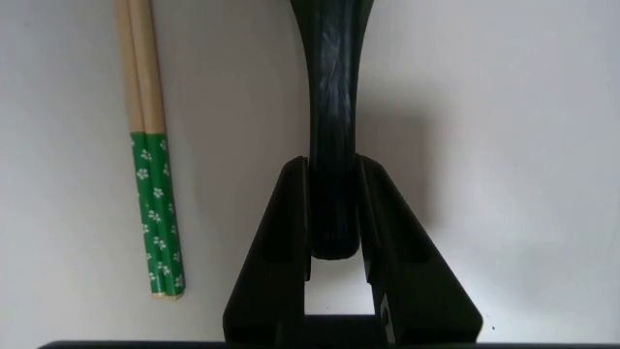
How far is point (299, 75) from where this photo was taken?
156mm

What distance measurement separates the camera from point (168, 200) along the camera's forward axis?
0.16 metres

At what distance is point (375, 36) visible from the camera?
0.455 feet

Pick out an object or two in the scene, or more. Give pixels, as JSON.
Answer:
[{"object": "dark spoon", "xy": [333, 107]}]

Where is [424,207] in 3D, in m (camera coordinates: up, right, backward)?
(-0.016, 0.055, -0.151)

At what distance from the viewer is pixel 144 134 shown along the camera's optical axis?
15.6cm

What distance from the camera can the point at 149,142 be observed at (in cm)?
15.6

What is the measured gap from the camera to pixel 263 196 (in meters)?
0.17

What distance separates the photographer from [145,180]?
0.517ft

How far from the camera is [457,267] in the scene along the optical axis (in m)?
0.15
